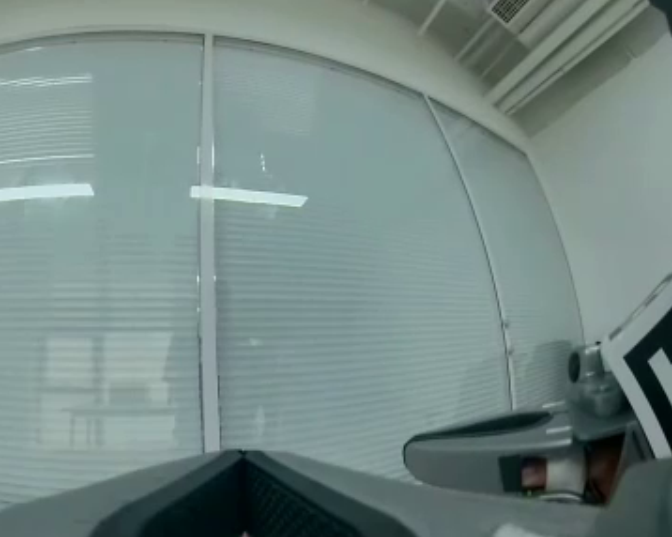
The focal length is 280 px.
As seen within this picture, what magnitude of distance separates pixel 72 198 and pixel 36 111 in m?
0.380

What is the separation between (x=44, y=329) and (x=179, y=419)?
352mm

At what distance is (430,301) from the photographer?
2.973 ft

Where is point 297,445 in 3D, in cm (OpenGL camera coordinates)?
(-6.6, -39.9, -56.7)

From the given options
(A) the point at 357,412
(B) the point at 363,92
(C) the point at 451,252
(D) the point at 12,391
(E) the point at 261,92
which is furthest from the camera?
(B) the point at 363,92

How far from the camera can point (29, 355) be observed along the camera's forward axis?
1.069 ft

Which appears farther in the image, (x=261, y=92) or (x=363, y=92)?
(x=363, y=92)

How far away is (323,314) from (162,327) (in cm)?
38.7

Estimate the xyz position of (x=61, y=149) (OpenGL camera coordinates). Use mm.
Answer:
(-673, 353, -492)

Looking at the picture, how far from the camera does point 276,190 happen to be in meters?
0.769

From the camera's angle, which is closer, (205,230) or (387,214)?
(205,230)

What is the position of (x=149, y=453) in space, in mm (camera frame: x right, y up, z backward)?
(-348, -369, -400)

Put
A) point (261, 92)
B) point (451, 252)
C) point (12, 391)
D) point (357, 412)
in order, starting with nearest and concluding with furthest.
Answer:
point (12, 391), point (357, 412), point (261, 92), point (451, 252)

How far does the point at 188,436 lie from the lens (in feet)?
1.491

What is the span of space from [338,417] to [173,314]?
459 millimetres

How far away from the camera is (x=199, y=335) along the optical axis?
53.1 cm

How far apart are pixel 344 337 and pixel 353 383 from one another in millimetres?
120

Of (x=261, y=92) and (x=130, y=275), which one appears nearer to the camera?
(x=130, y=275)

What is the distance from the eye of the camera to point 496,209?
1.344 metres

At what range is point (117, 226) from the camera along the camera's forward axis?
1.687 feet

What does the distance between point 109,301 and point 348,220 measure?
0.664m

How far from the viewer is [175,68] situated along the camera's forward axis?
2.520ft

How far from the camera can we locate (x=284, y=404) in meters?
0.584
